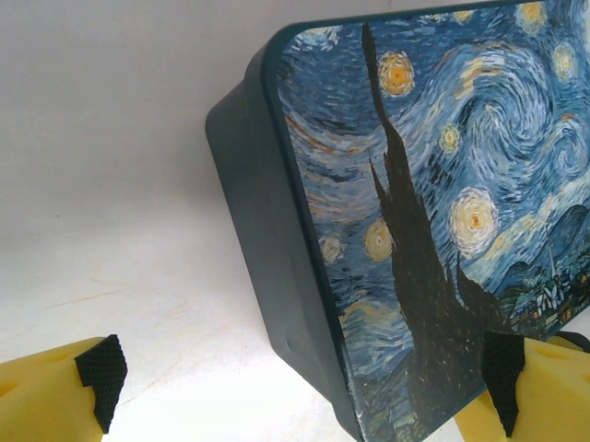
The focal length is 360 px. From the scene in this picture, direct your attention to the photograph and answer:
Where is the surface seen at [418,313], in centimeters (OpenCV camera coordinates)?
(3.9, 2.9, 11.3)

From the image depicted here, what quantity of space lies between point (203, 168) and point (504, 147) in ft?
0.38

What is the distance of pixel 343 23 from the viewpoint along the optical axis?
0.314ft

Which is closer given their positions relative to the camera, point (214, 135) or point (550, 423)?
point (550, 423)

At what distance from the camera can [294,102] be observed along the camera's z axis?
9.0 centimetres

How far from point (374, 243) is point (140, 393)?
0.12 m

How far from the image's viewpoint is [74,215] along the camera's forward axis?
134mm

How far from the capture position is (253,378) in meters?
0.17

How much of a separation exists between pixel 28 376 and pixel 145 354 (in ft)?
0.26

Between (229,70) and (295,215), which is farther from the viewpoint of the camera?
(229,70)

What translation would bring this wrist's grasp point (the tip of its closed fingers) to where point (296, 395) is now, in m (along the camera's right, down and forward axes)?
(-0.001, 0.053, 0.087)

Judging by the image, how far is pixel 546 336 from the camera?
0.14m

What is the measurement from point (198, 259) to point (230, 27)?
101mm

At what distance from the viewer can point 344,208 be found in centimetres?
9.8

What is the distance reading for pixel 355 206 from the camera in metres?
0.10

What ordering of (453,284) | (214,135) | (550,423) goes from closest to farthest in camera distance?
(550,423) → (453,284) → (214,135)

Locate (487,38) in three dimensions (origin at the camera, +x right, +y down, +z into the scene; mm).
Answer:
(64, -61, 120)

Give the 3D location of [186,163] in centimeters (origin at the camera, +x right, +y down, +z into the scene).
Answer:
(-4.5, -2.4, 15.1)

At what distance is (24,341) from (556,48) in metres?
0.23

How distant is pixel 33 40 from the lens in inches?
4.93

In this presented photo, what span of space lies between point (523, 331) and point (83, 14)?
0.667 ft

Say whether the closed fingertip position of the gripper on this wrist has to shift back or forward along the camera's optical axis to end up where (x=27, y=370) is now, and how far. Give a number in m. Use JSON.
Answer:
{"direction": "back", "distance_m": 0.020}

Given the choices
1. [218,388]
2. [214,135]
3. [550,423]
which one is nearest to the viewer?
[550,423]

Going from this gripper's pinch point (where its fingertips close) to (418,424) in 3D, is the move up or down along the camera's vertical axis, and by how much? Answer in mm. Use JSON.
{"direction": "down", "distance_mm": 31}

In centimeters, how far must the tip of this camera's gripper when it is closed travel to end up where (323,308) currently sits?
1.3

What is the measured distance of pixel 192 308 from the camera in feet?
0.51

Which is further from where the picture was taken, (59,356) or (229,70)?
(229,70)
